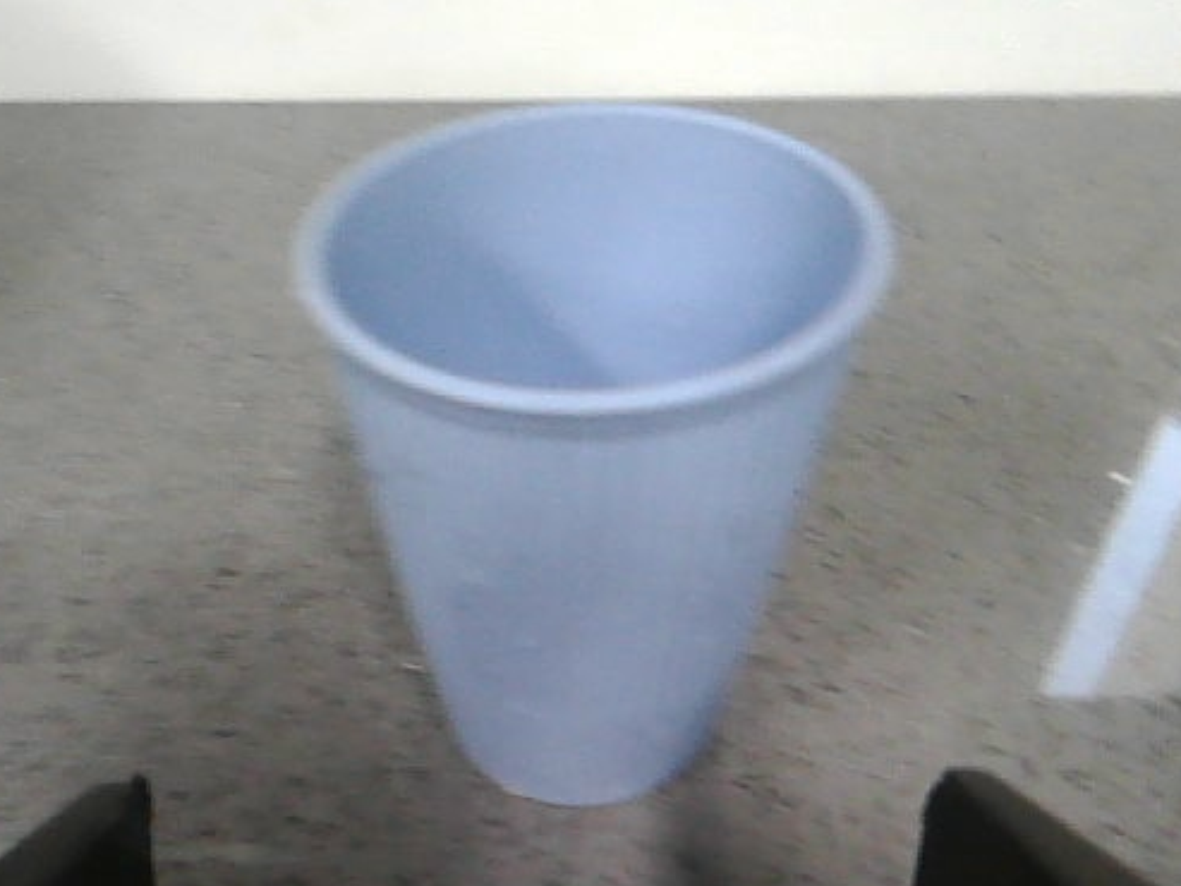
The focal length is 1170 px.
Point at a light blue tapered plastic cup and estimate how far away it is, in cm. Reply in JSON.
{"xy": [590, 446], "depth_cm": 14.3}
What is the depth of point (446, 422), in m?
0.146
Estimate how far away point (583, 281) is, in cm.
21.1
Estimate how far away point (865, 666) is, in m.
0.245
